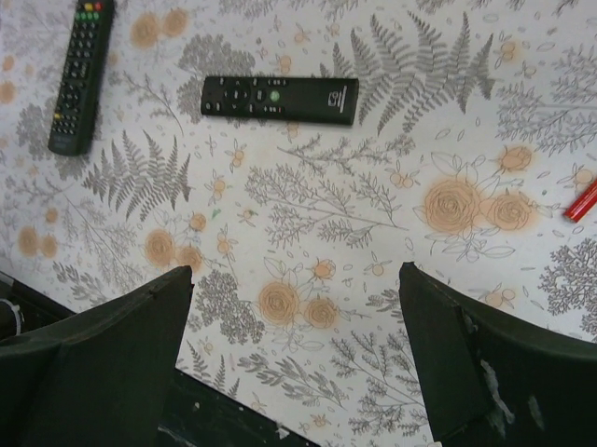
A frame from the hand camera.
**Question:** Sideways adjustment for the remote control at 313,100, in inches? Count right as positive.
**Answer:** 0.5

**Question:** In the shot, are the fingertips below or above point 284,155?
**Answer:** below

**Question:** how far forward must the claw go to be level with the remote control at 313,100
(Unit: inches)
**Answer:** 7.9

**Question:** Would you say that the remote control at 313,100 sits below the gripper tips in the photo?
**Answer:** no

